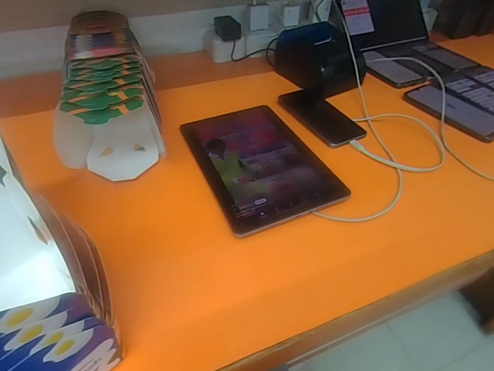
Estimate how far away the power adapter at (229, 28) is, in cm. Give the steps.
Edges: (214, 28), (241, 28)
True size ~ 6.1 cm
Size in the image = 241 - 214 = 27 px
Focal length ~ 320 px
Depth = focal length * true size / size in the image = 320 * 6.1 / 27 = 72.3 cm
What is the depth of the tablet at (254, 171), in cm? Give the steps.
Edges: (235, 111), (292, 220)
True size ~ 18.3 cm
Size in the image = sqrt((292 - 235)**2 + (220 - 111)**2) = 123 px
Depth = focal length * true size / size in the image = 320 * 18.3 / 123 = 47.6 cm
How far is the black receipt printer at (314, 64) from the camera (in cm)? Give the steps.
Edges: (274, 59), (364, 59)
True size ~ 18.1 cm
Size in the image = 364 - 274 = 90 px
Depth = focal length * true size / size in the image = 320 * 18.1 / 90 = 64.4 cm
